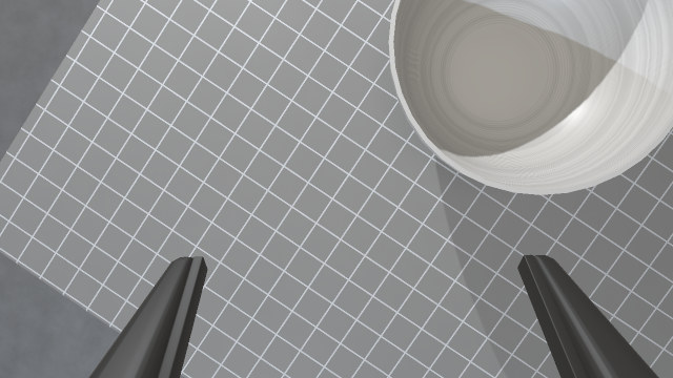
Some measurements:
[request] How far from the tips of my gripper is the bowl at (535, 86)? (in inches) No need to be exact.
[reply] Approximately 12 inches
[request] Left or right: where is the point at (661, 258) relative to the jaws?
[reply] Right
[request] How far to go forward till I'm level with the point at (259, 211)? (in inches) No need to be exact.
[reply] Approximately 7 inches
[request] Should you shift left or right to be lined up with the point at (655, 42)?
[reply] Right
